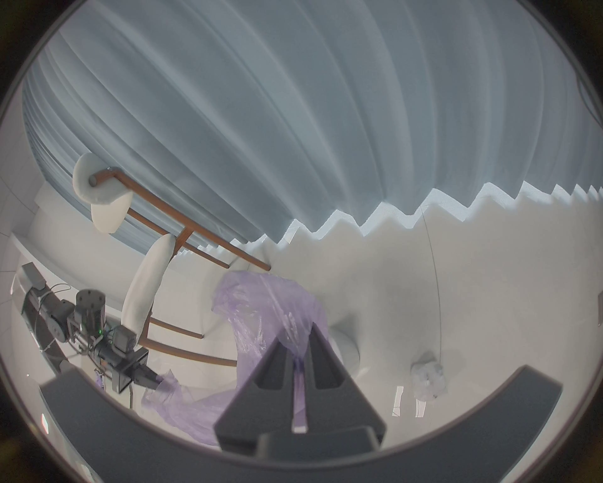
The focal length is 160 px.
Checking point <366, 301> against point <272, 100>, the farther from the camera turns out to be point <366, 301>.
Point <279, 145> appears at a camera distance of 42 cm.
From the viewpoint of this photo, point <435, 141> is 32 cm away.
